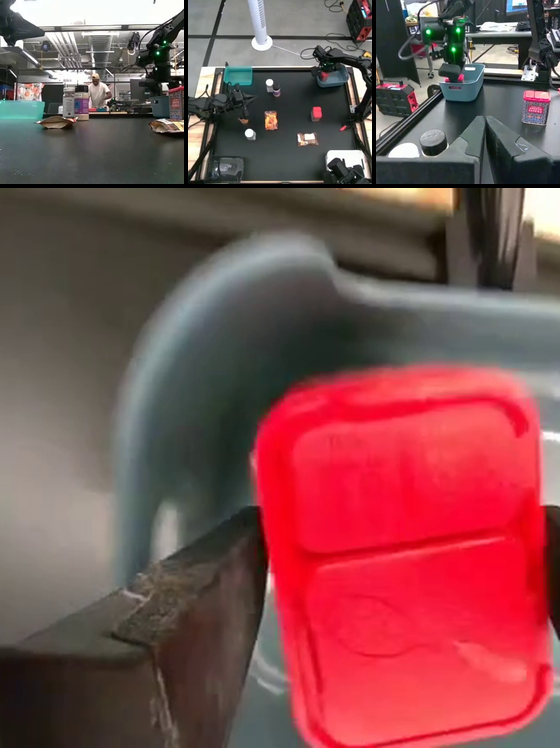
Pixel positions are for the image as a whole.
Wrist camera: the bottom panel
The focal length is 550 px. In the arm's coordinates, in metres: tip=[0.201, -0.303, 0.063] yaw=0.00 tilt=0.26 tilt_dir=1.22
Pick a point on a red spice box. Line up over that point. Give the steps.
Red spice box: pixel (404, 555)
Where the gripper would land: (415, 533)
Offset right in the image ~ -0.005 m
Offset up in the image ~ 0.001 m
Image right, in the arm's axes = (cos(yaw), sin(yaw)) = (cos(0.00), sin(0.00)) = (1.000, 0.000)
Image up, in the arm's axes = (-sin(yaw), cos(yaw)) = (0.000, 1.000)
Move = offset right * image right + offset up * image up = -0.005 * (1.000, 0.000) + 0.001 * (0.000, 1.000) = (-0.005, 0.001) m
Goal = tip + move = (0.201, -0.303) + (-0.005, 0.001) = (0.196, -0.302) m
Distance to move = sqrt((-0.005)**2 + 0.001**2) = 0.005 m
Lined up before moving (within 0.02 m)? 0.005 < 0.02, so yes
